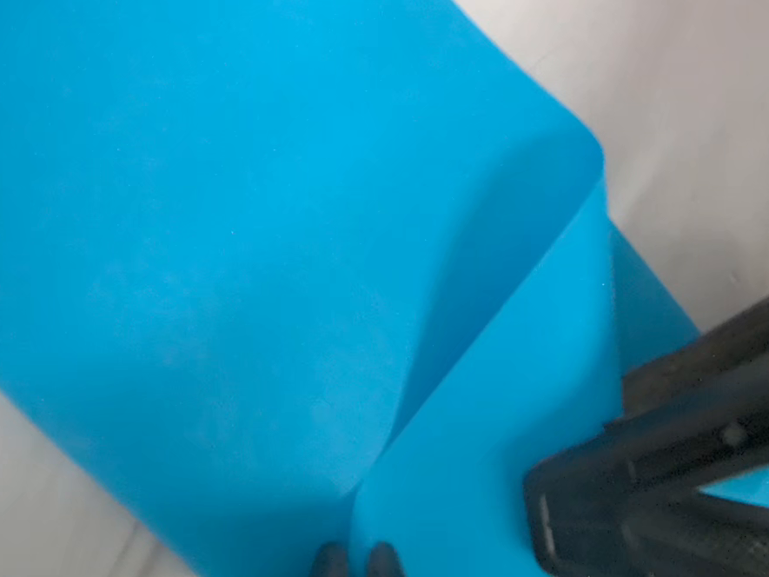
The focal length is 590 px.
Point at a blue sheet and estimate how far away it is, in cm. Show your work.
Location: (112, 76)
Edges: (113, 492), (511, 62)
Size in the image = √((511 − 113)² + (492 − 62)²) = 586 px
Real size ≈ 9.8 cm
Depth = focal length × real size ÷ size in the image = 590 × 9.8 ÷ 586 = 9.9 cm
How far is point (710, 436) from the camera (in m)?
0.081
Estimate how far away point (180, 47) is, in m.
0.094
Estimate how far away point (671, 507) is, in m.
0.090
